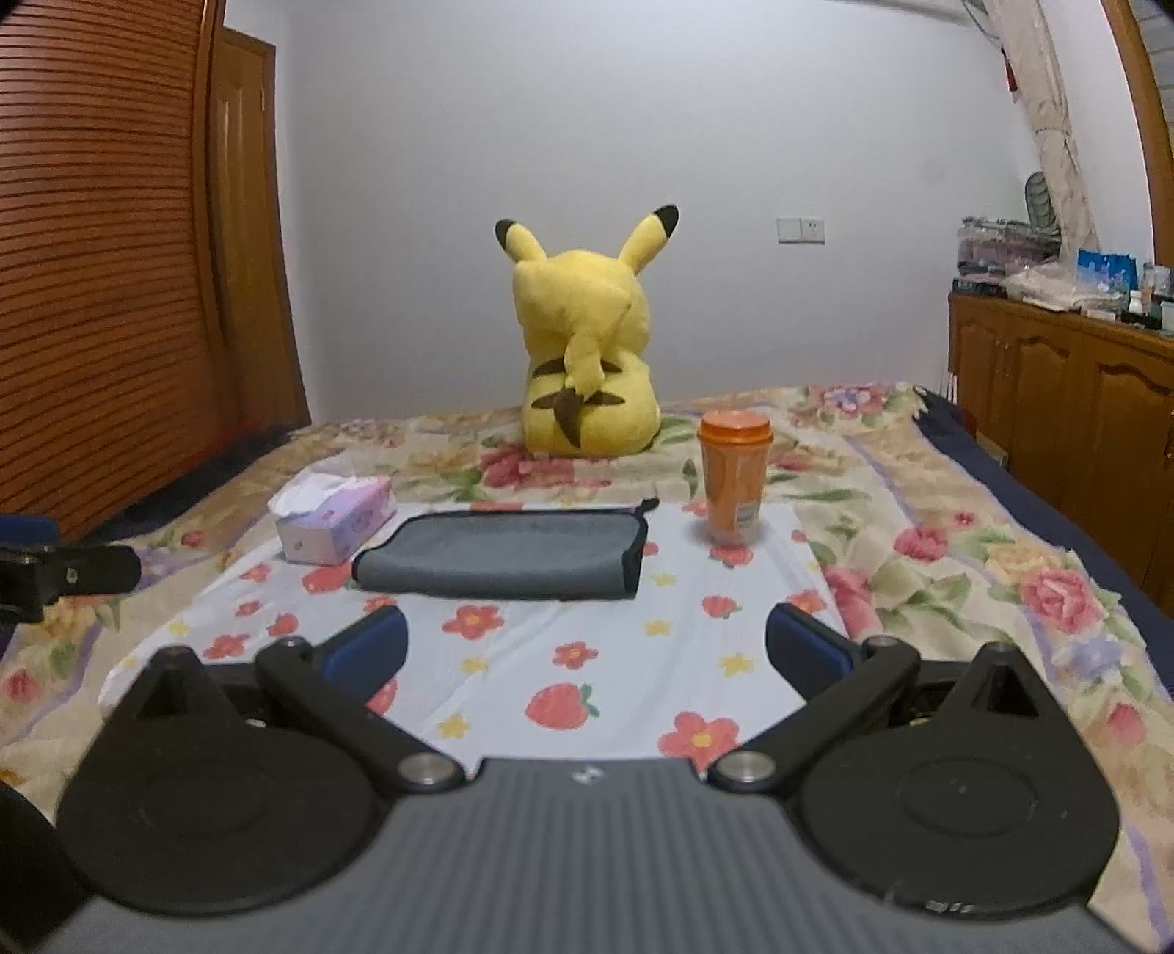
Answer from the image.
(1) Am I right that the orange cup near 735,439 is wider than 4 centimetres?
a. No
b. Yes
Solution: b. Yes
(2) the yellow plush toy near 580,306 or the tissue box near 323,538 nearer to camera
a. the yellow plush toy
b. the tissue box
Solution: b. the tissue box
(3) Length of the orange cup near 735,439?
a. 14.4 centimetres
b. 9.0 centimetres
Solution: a. 14.4 centimetres
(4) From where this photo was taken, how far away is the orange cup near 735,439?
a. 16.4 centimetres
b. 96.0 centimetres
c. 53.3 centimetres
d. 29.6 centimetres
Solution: c. 53.3 centimetres
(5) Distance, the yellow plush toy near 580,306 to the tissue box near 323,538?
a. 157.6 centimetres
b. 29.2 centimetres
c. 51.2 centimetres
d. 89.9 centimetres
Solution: c. 51.2 centimetres
